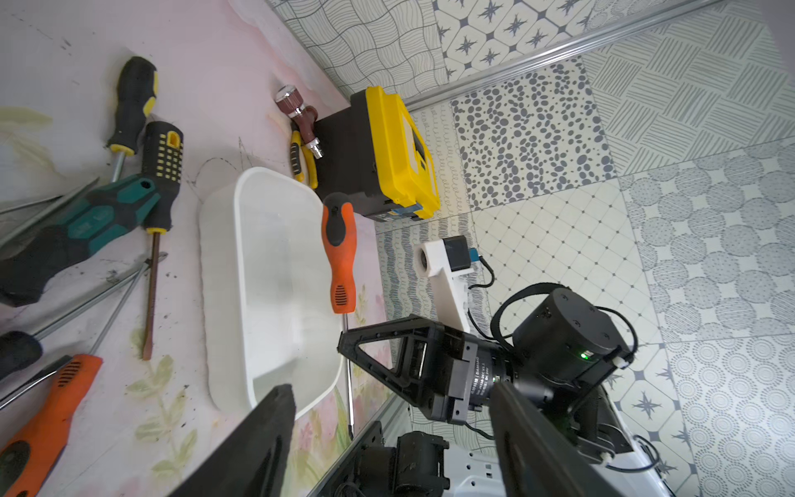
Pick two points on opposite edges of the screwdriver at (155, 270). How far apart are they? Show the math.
Physical span ≈ 18.7 cm
Opposite edges: (150, 356), (164, 122)
Span in the image = √((164 - 150)² + (356 - 122)²) = 234 px
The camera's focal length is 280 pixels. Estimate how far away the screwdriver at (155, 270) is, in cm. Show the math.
Distance from the camera = focal length · physical span / span in the image = 280 · 18.7 / 234 = 22.4 cm
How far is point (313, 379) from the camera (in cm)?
35.2
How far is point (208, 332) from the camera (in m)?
0.262
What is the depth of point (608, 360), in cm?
23.4
